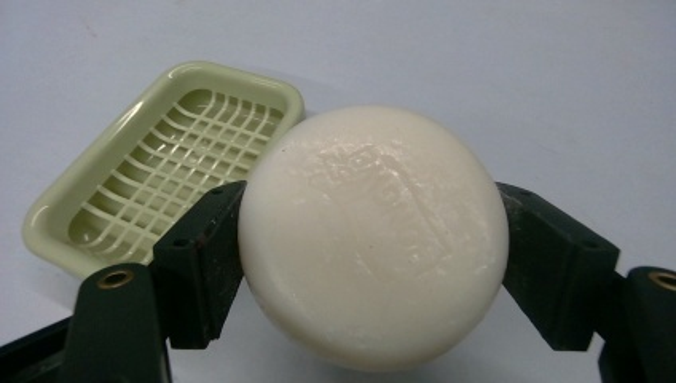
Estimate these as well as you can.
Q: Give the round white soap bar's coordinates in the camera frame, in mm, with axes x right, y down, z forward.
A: (8, 6, 76)
